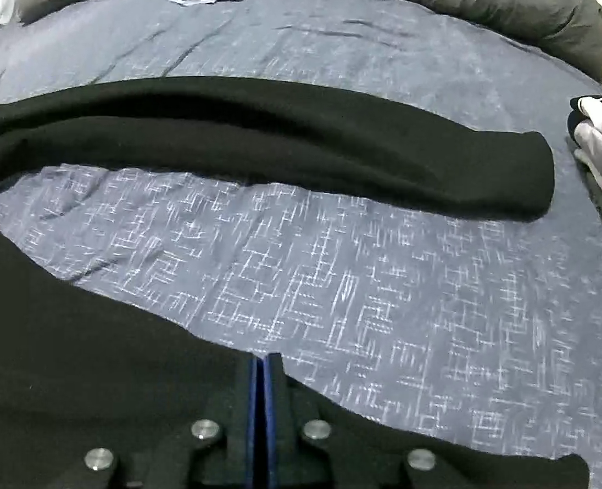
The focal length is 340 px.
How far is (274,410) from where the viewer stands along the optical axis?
85 millimetres

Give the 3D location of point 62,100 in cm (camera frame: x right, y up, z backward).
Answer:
(-23.8, 15.8, -26.2)

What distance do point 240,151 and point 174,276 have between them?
112 mm

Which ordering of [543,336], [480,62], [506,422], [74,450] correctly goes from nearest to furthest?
[74,450]
[506,422]
[543,336]
[480,62]

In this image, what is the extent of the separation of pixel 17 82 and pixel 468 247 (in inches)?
26.69

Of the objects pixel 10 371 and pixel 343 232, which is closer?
pixel 10 371

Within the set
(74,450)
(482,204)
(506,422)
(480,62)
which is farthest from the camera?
(480,62)

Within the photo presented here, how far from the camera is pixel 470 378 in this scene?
162 millimetres

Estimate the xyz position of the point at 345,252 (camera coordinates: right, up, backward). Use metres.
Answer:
(0.029, -0.005, -0.214)

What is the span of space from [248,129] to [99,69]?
0.296m

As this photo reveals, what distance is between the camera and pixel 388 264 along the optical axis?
0.688ft

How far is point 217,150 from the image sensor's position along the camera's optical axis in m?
0.253

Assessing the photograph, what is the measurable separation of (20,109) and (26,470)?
38.1 cm

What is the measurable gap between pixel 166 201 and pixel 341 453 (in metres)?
0.220

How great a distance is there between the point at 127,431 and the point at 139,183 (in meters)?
0.196

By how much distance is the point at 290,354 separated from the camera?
6.67 inches

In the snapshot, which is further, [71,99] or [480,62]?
[480,62]

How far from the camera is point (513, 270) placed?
20.9cm

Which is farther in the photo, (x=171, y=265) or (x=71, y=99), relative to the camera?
(x=71, y=99)

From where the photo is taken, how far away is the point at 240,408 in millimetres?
82

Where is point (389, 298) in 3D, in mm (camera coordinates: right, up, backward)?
(53, -31, -194)

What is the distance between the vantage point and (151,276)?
0.199 meters

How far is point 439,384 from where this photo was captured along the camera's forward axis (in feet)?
0.525
